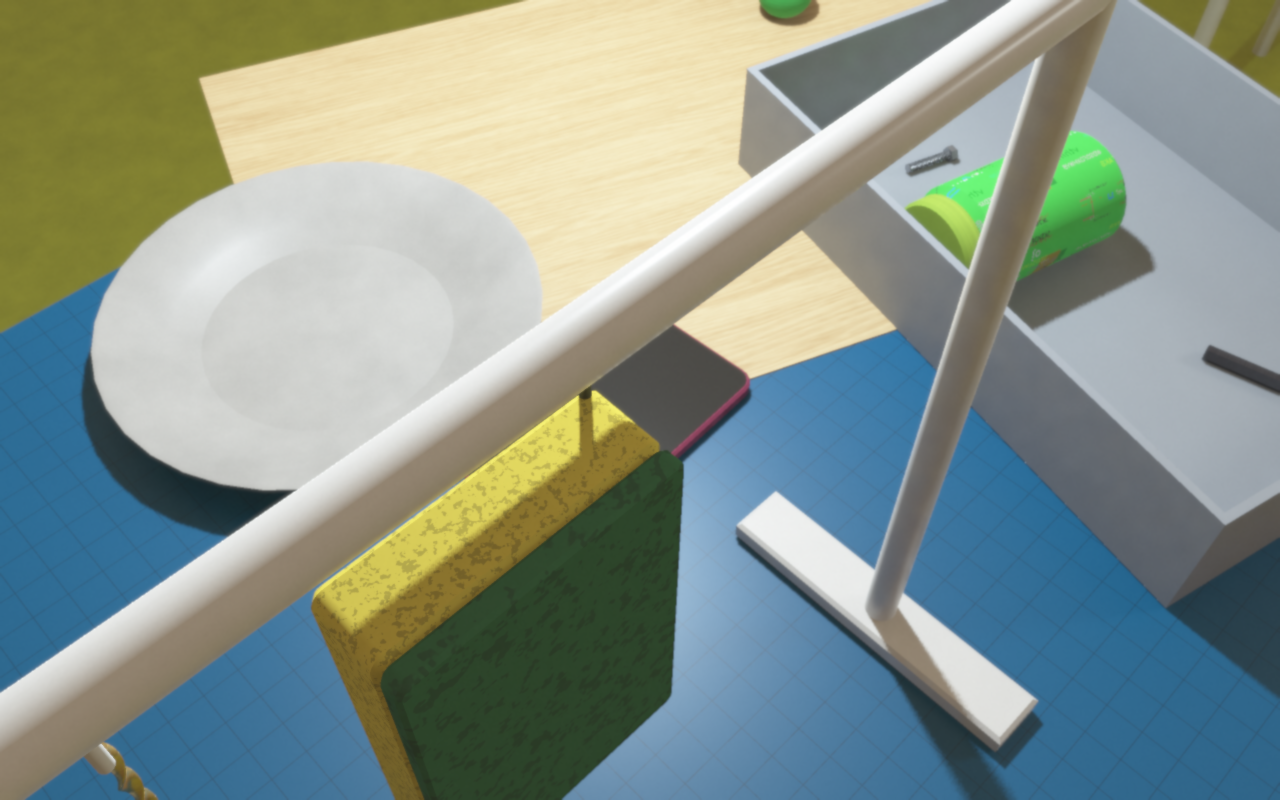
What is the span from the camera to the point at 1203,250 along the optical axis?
0.739 meters

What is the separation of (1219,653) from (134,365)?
577 mm

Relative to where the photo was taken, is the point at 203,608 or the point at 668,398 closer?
the point at 203,608

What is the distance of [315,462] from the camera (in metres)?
0.620

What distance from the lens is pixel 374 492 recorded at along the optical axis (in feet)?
0.671

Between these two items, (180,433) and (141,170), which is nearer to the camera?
(180,433)

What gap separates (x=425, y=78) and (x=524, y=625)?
27.00 inches

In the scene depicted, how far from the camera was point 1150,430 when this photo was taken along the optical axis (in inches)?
25.69

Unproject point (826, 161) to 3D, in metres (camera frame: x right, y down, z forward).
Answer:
(0.040, -0.051, 0.257)

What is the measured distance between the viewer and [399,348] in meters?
0.683

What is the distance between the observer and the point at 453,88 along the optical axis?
2.749 ft

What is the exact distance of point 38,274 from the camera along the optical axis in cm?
190.6

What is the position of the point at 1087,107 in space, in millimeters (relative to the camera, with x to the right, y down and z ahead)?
(308, -201, 826)

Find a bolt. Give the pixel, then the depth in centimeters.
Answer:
[933,159], 78.1 centimeters

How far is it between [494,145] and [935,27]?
0.989 ft

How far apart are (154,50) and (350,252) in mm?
1805

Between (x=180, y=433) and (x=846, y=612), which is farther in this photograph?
(x=180, y=433)

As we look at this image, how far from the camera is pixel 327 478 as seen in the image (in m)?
0.205
